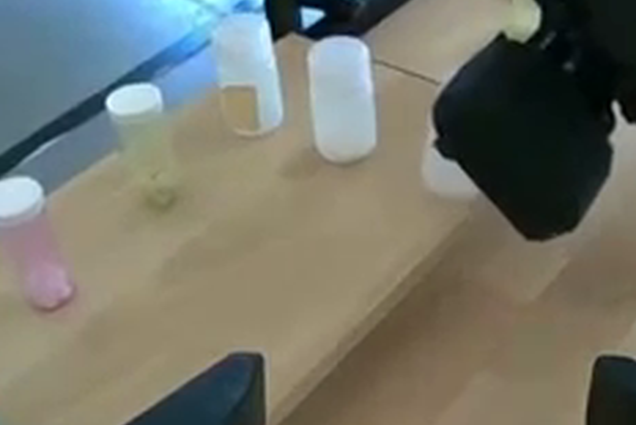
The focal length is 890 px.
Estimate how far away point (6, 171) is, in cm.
201.2
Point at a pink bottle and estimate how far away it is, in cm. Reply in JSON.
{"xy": [12, 204], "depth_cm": 38.0}
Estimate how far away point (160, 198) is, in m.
0.462
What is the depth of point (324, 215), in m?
0.452
